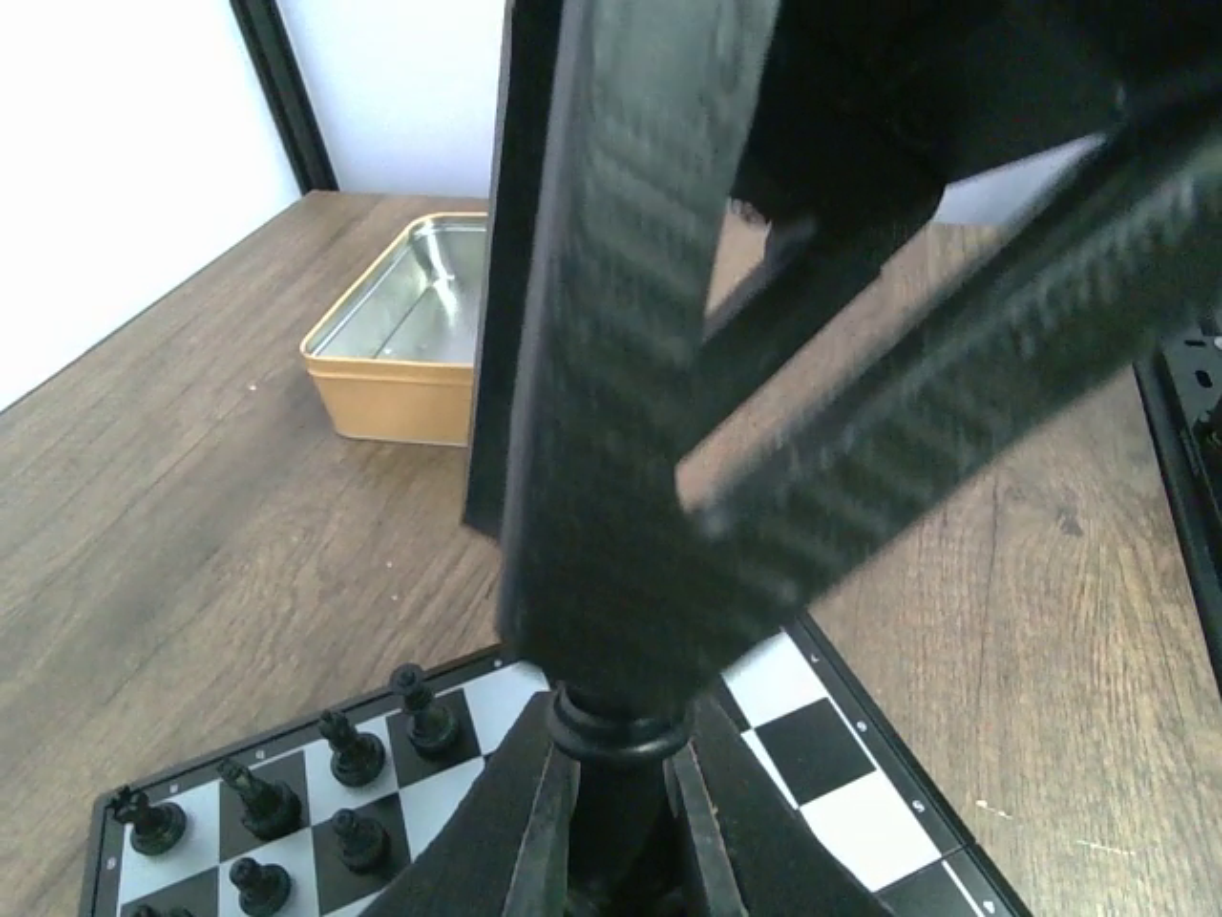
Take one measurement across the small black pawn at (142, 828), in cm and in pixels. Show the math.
Real span ≈ 1.6 cm
Edges: (136, 849), (151, 804)
Span in the image = √((151 - 136)² + (849 - 804)²) = 47 px
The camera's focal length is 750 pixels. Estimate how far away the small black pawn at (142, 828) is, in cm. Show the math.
Distance = focal length · real span / span in the image = 750 · 1.6 / 47 = 25.5 cm
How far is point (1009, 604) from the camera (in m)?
0.321
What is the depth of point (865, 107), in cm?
10.1
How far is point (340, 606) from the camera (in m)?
0.355
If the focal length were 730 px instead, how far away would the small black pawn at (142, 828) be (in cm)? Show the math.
Distance = focal length · real span / span in the image = 730 · 1.6 / 47 = 24.9 cm
